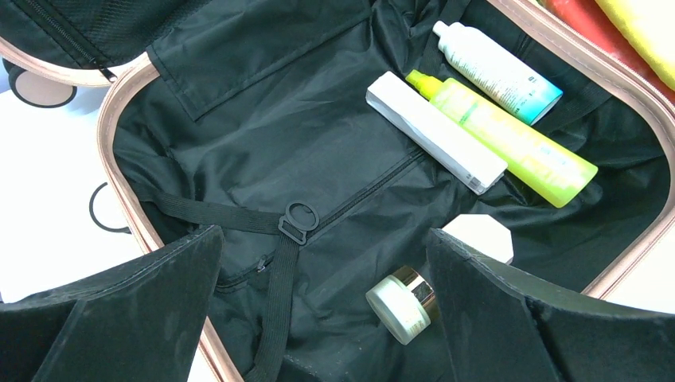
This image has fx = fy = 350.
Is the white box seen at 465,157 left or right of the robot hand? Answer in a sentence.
To reach the white box seen at 465,157, the hand has to go right.

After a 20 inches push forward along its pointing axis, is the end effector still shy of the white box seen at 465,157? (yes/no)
no

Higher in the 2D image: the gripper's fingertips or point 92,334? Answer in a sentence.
In the 2D image, the gripper's fingertips appear higher than point 92,334.

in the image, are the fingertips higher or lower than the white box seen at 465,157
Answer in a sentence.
In the image, the fingertips appear lower than the white box seen at 465,157.

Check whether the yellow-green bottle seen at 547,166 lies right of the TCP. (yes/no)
yes

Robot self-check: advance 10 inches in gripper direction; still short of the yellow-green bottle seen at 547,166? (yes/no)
no

